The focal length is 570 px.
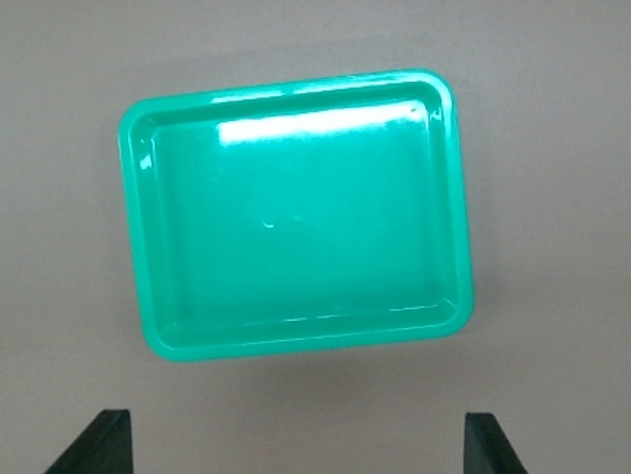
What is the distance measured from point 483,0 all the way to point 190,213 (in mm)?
369

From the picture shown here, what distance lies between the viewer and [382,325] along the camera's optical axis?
0.570 m

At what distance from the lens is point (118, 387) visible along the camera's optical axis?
61.5 cm

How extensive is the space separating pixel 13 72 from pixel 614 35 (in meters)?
0.617

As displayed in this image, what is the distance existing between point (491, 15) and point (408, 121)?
0.135 m

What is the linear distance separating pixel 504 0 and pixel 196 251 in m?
0.406

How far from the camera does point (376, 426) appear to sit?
0.603 m

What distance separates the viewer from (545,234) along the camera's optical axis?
0.571 metres

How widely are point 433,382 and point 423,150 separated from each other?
0.242 metres

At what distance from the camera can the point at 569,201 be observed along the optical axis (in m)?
0.567

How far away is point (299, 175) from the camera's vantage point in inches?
22.82

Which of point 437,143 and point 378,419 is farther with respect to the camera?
point 378,419

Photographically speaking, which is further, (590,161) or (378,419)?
(378,419)

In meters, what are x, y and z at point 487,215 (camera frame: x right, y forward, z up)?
(0.177, 0.573, 0.023)

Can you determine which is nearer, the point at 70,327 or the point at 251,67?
the point at 251,67

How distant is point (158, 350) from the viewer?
1.886 feet

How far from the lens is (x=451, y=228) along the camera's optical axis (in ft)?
1.804

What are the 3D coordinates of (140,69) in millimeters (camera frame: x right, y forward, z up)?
(-180, 579, 173)

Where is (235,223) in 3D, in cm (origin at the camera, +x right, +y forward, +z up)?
(-8.2, 58.9, 1.4)

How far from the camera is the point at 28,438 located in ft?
2.059

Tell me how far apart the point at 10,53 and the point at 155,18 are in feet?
0.512
